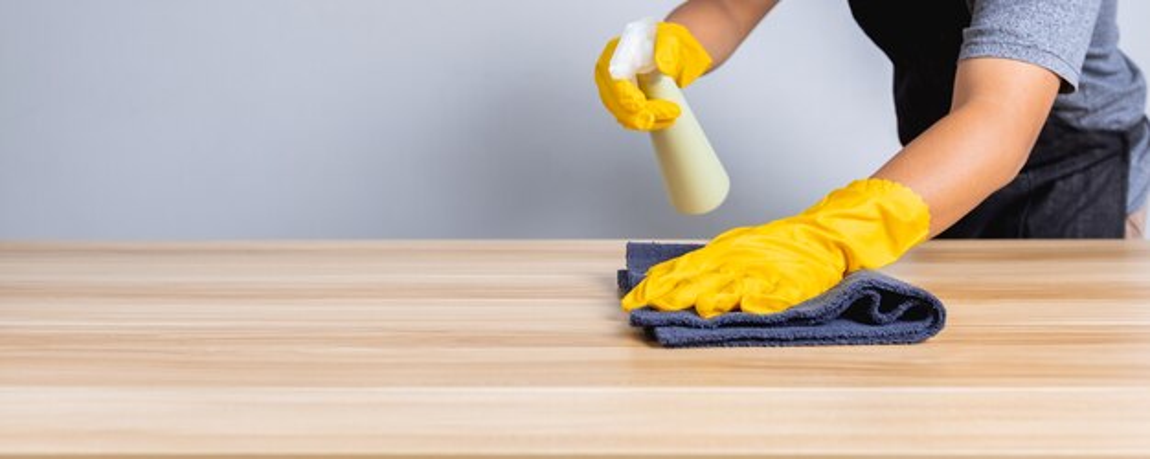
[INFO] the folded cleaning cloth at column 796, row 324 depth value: 1.68 meters
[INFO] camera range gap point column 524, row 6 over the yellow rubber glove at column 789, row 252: 1.23 meters
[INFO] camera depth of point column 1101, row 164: 2.42 meters
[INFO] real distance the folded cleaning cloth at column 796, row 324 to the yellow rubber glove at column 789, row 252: 0.15 meters
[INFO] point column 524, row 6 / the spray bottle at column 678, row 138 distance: 0.85 meters
